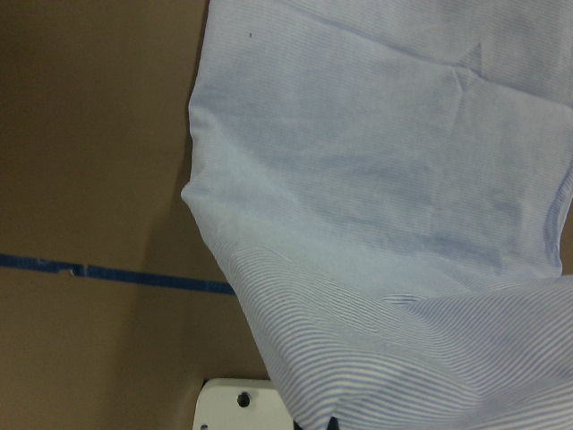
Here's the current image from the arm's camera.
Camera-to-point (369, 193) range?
34.8 cm
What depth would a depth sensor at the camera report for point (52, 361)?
31.4 cm
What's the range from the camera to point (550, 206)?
38.7 cm
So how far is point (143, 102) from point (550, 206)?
36.7 cm
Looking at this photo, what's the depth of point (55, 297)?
30.8 cm
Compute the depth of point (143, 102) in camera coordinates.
30.7 cm
